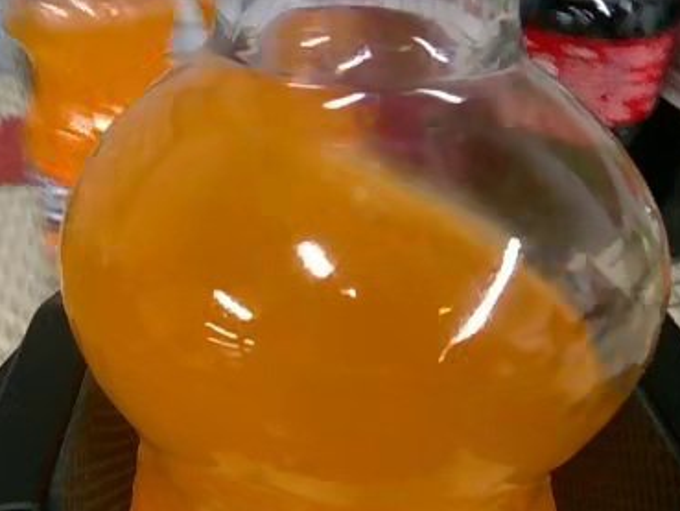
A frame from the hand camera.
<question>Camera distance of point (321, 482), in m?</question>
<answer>0.065m.</answer>
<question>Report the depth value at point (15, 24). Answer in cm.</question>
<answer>24.4cm.</answer>
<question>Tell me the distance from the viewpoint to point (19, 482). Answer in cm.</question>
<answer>5.9cm.</answer>
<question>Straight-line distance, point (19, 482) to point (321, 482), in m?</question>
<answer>0.026m.</answer>
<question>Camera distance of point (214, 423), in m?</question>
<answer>0.062m.</answer>
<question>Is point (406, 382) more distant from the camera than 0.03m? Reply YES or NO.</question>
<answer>YES.</answer>
